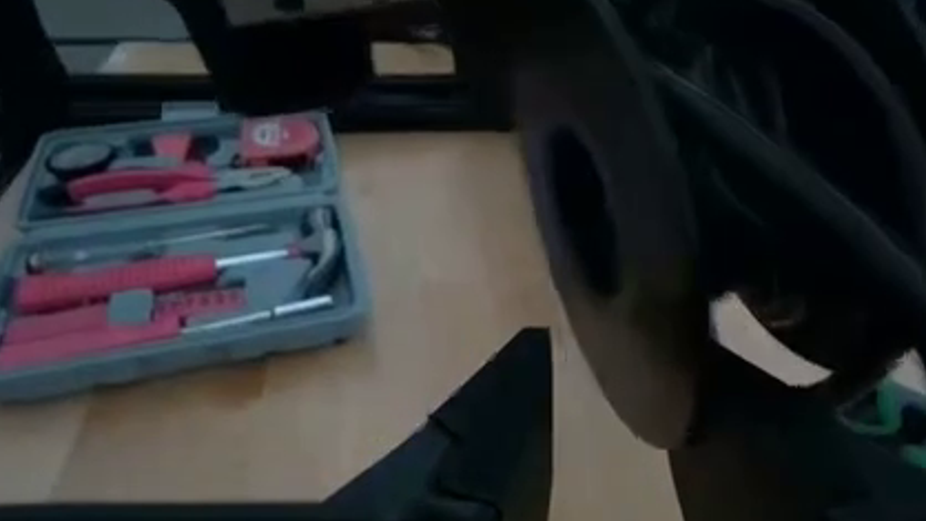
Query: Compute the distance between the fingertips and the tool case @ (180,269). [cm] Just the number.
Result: 39.3
